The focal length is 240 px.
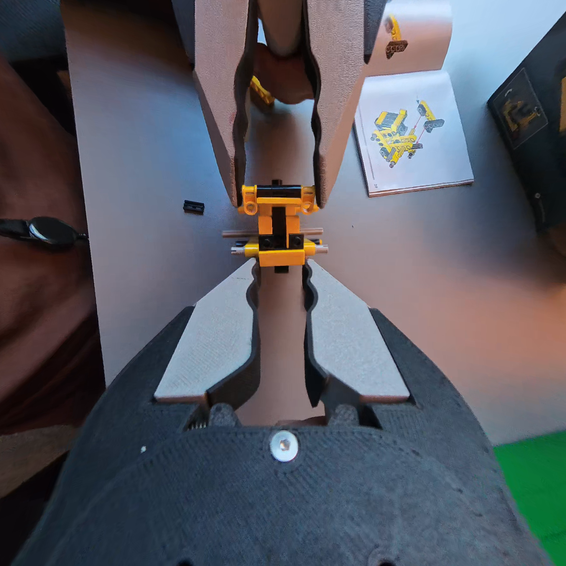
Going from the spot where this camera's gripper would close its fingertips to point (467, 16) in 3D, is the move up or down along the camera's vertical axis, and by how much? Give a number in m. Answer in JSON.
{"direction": "up", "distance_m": 0.264}

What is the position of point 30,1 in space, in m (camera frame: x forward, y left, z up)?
(0.272, 0.289, 0.322)

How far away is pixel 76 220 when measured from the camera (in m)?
0.24

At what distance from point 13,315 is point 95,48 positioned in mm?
251

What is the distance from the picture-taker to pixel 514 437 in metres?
0.19

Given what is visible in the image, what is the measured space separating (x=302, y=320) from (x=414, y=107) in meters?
0.23

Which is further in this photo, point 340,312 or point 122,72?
point 122,72

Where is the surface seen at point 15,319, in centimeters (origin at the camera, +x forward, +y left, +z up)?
(19.9, 22.4, -3.0)

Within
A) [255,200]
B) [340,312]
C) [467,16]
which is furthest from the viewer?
[467,16]

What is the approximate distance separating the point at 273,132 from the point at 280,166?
0.03 metres

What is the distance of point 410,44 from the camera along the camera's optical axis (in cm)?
21.9

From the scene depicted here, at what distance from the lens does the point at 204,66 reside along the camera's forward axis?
0.11 meters

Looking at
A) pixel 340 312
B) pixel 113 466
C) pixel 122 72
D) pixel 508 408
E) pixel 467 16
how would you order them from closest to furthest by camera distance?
1. pixel 113 466
2. pixel 340 312
3. pixel 508 408
4. pixel 122 72
5. pixel 467 16

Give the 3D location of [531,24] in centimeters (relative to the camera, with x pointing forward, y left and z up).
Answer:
(25.0, -26.2, 27.3)

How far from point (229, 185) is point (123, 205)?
0.431ft

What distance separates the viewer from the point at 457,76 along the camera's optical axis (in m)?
0.24

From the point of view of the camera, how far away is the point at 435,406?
2.41 inches

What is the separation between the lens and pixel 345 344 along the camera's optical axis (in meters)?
0.08

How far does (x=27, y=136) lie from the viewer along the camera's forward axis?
214 mm

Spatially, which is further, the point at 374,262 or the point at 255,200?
the point at 374,262

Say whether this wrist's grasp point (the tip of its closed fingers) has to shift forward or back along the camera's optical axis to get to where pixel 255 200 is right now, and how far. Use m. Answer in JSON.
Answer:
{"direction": "back", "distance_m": 0.022}

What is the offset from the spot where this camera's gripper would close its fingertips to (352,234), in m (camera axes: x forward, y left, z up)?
(0.057, -0.062, 0.029)

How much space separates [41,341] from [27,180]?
0.14 metres

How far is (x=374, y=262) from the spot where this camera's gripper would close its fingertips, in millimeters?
97

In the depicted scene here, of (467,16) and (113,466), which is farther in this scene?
(467,16)

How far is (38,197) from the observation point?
0.22 meters

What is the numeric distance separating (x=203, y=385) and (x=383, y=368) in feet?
0.17
